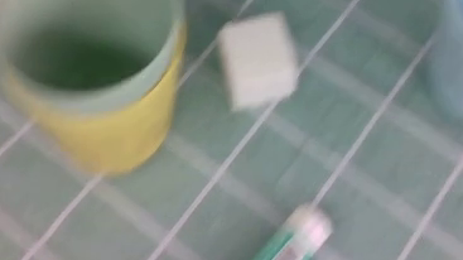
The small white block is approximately 4.3 centimetres in width.
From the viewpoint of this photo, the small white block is 42.8 centimetres away.
